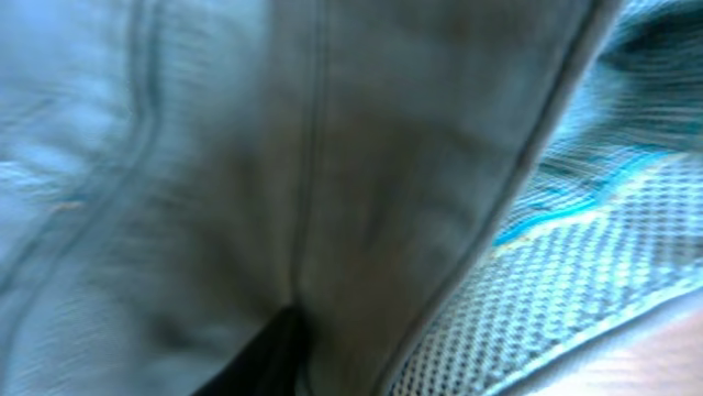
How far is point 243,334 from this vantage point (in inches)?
6.27

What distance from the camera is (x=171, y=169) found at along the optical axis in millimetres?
169

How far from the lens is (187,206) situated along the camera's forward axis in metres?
0.169

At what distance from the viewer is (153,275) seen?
0.171 metres

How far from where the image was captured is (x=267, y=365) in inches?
2.58

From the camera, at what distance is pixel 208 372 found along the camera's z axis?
0.165 m

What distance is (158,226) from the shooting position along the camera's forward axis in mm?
171

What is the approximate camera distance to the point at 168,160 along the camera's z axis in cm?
16.9
